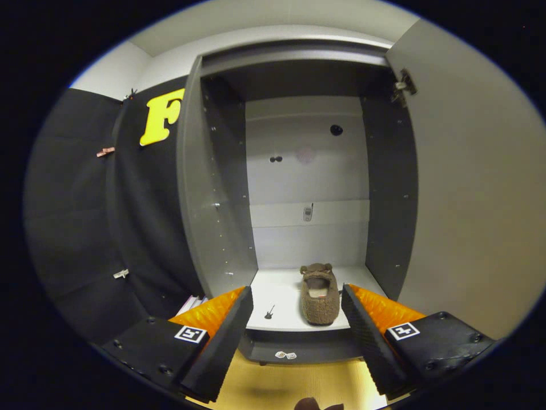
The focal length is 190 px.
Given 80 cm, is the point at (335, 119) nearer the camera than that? Yep
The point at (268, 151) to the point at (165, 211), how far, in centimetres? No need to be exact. Roughly 53 cm
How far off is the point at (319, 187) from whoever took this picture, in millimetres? Roughly 523 mm
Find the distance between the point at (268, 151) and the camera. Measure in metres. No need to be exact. Roughly 0.53 m
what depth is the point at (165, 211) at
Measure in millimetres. Roughly 713 mm
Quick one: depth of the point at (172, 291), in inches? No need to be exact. Roughly 29 in
